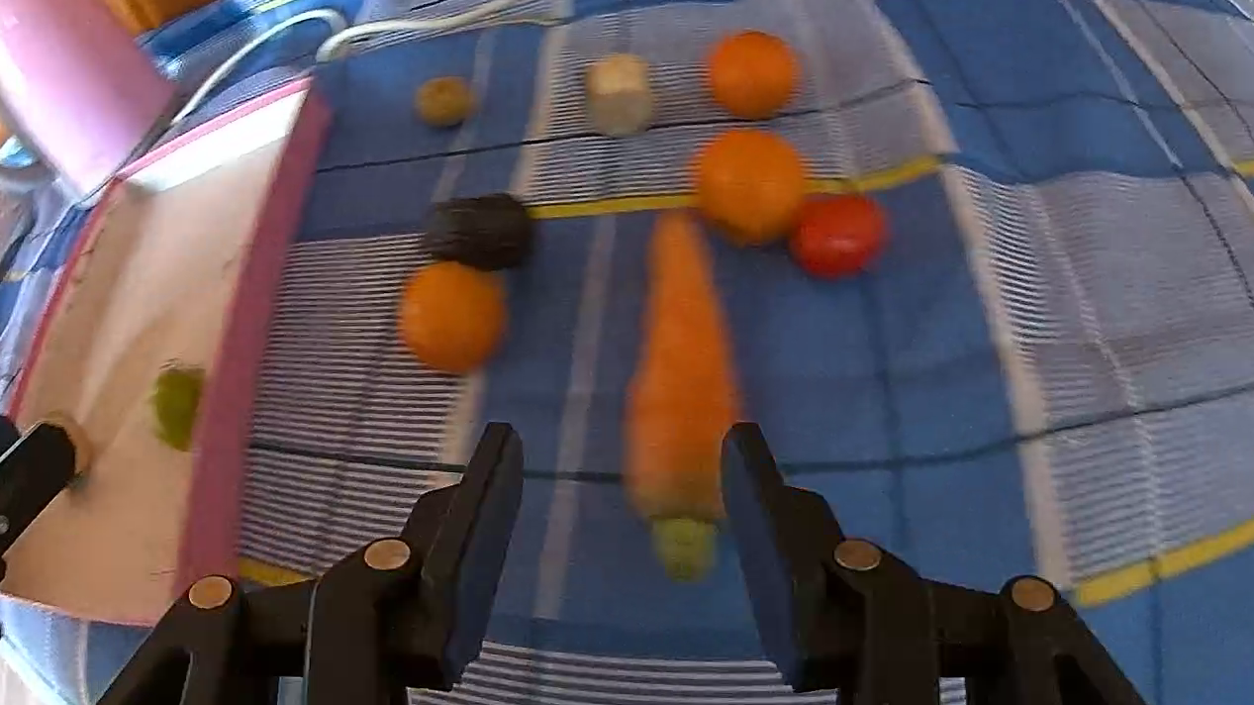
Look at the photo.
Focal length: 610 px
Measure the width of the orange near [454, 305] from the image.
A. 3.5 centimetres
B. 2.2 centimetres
A. 3.5 centimetres
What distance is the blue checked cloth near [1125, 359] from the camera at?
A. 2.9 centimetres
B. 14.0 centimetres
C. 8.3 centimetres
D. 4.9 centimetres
B. 14.0 centimetres
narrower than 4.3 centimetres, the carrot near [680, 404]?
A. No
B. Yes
B. Yes
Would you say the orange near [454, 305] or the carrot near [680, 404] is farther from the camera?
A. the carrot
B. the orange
B. the orange
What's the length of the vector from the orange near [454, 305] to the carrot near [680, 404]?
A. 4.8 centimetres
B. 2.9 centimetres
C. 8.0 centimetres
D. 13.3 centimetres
C. 8.0 centimetres
